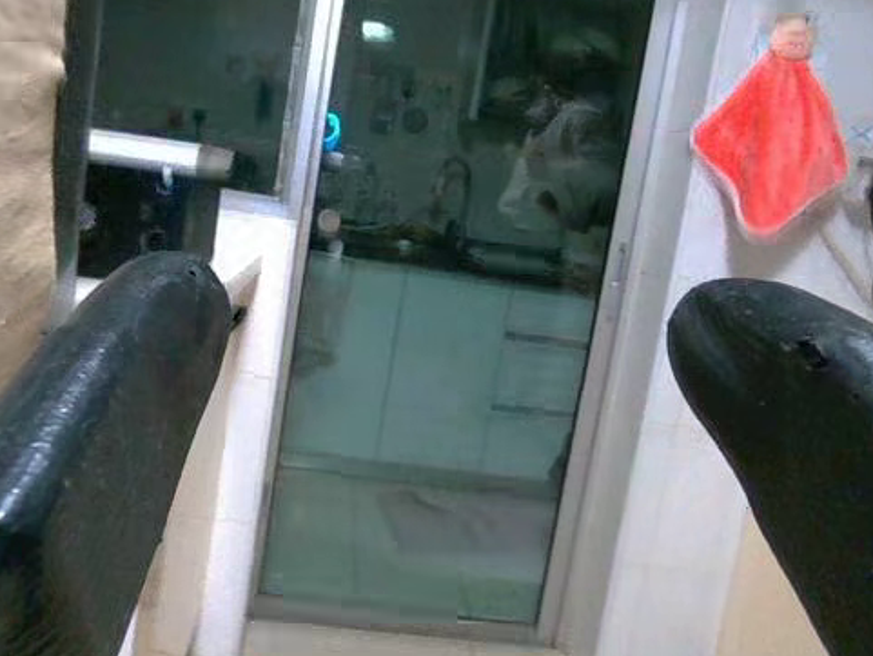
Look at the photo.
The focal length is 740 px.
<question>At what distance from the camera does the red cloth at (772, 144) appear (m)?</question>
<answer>1.065</answer>
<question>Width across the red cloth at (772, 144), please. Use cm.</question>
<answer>18.3</answer>
